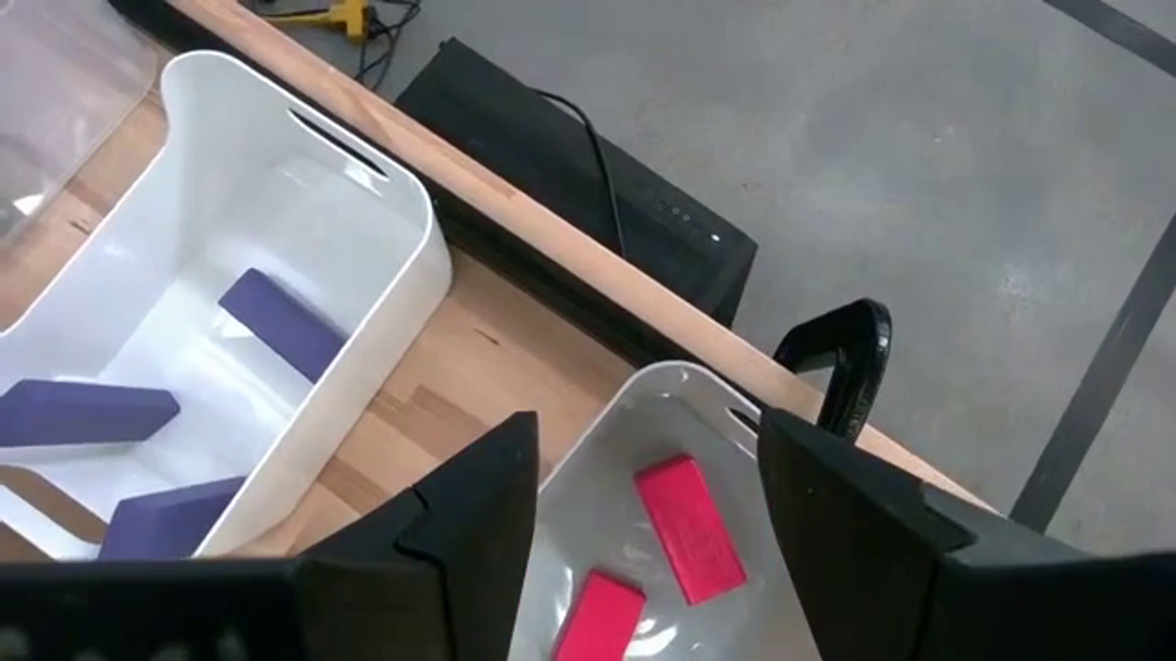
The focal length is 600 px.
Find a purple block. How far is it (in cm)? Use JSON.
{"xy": [287, 327], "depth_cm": 29.6}
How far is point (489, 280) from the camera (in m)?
0.32
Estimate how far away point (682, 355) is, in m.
0.30
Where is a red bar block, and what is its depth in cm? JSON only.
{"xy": [671, 483], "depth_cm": 27.7}
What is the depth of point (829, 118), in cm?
128.0
